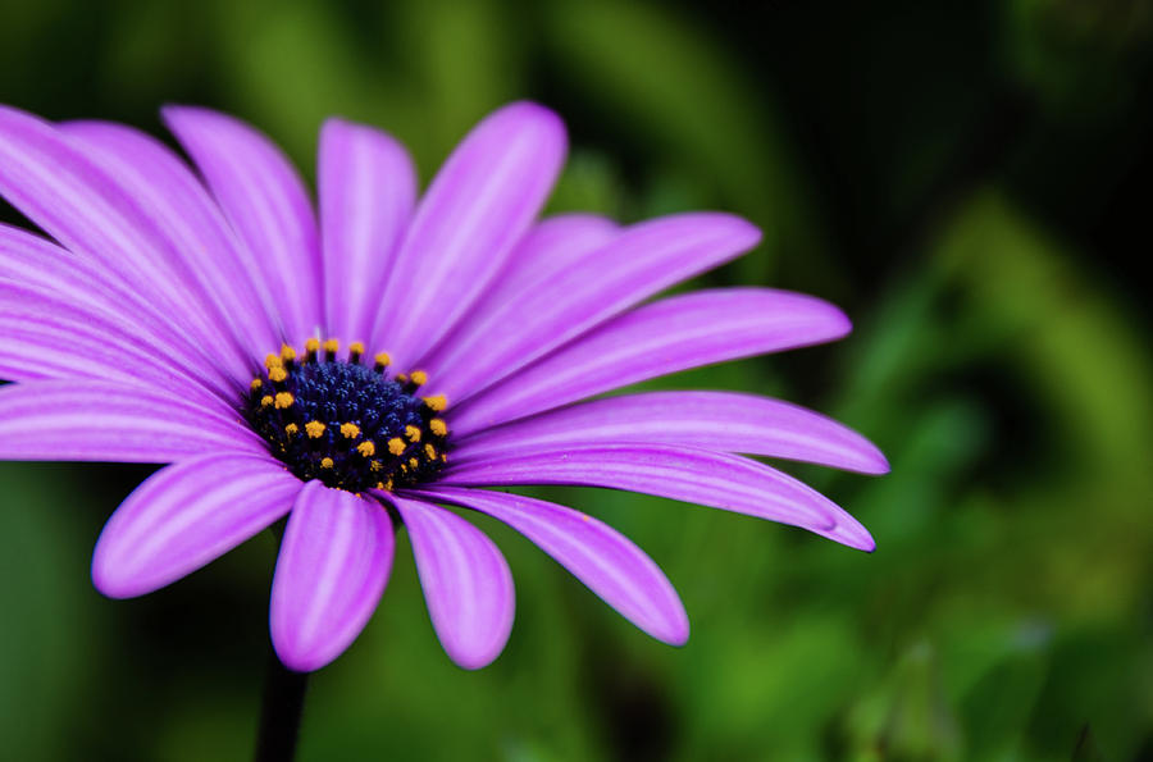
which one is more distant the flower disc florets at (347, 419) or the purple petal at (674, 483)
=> The flower disc florets
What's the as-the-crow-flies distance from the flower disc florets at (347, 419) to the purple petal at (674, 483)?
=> 3.0 centimetres
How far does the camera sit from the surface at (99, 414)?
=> 10.5 centimetres
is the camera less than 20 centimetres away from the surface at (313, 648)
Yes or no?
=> Yes
